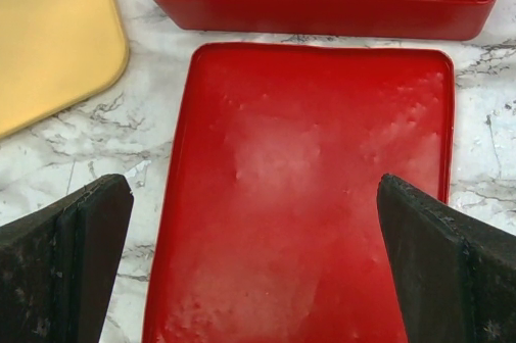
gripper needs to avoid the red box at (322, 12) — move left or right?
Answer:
Left
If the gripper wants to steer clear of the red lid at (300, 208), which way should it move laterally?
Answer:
Left
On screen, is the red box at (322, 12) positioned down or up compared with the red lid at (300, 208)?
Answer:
Up
